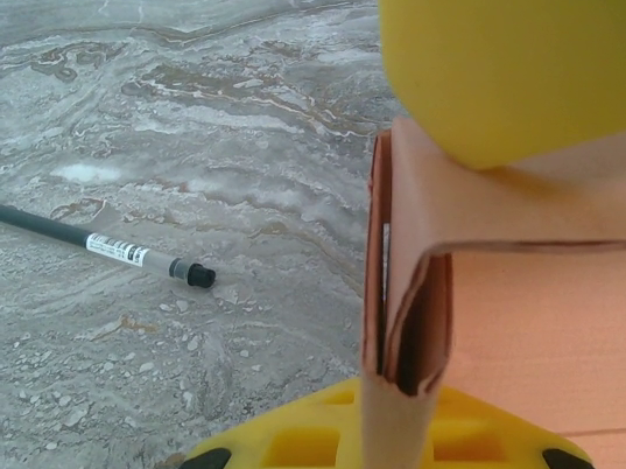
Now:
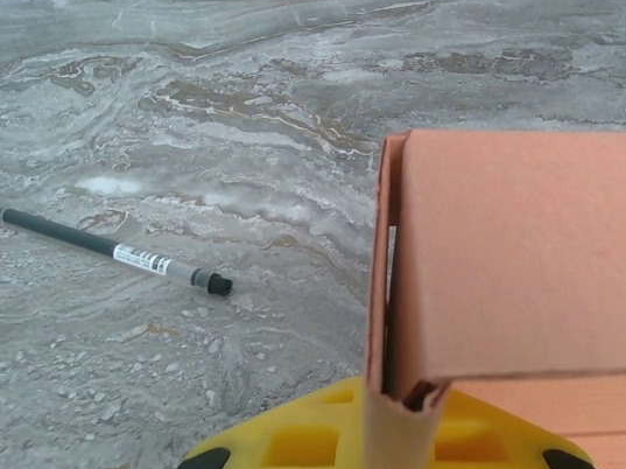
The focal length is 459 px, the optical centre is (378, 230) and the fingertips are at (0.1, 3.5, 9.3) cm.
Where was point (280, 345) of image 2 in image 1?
[266, 341]
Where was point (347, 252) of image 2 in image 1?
[342, 239]
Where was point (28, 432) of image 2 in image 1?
out of view
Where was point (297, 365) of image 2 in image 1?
[285, 363]
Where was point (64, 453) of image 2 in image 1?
[22, 464]
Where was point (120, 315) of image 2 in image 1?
[92, 310]
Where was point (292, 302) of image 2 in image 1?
[280, 294]
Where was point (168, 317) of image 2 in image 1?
[144, 312]
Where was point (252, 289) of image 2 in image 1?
[237, 281]
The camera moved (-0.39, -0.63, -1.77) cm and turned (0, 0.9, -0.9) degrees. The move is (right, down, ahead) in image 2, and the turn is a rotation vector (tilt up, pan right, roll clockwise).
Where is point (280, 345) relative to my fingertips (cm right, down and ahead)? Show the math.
In image 1: (266, 341)
Lens distortion: small
Corrected for the turn = (266, 341) rotated by (0, -0.9, 0.9) degrees = (257, 340)
Shift in x = 257 - 280 = -23 px
Pixels from centre = 257 - 378 = -121 px
Depth = (focal length * move right - pixels from centre * move ahead) / shift = (459 * (-0.39) - (-121) * (-1.77)) / (-23) = (-179.01 - 214.17) / (-23) = -393.18 / (-23) = 17.1 cm
Right of the camera = (x - centre x) * depth / focal length = (280 - 378) * 17.1 / 459 = -3.7 cm
Down from the camera = (y - centre y) * depth / focal length = (345 - 230) * 17.1 / 459 = 4.3 cm
Offset = (right, down, depth) - fingertips = (-3.7, 4.3, 17.1) - (0.1, 3.5, 9.3) = (-3.8, 0.8, 7.8) cm
Between the fingers? no
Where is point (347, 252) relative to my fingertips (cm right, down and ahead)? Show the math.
In image 1: (342, 239)
Lens distortion: small
Corrected for the turn = (342, 239) rotated by (0, -0.9, 0.9) degrees = (335, 238)
Shift in y = 238 - 252 = -14 px
Pixels from centre = 238 - 230 = 8 px
Depth = (focal length * move down - pixels from centre * move ahead) / shift = (459 * (-0.63) - 8 * (-1.77)) / (-14) = (-289.17 - (-14.16)) / (-14) = -275.01 / (-14) = 19.6 cm
Right of the camera = (x - centre x) * depth / focal length = (347 - 378) * 19.6 / 459 = -1.3 cm
Down from the camera = (y - centre y) * depth / focal length = (252 - 230) * 19.6 / 459 = 0.9 cm
Offset = (right, down, depth) - fingertips = (-1.3, 0.9, 19.6) - (0.1, 3.5, 9.3) = (-1.4, -2.6, 10.3) cm
Between the fingers? no
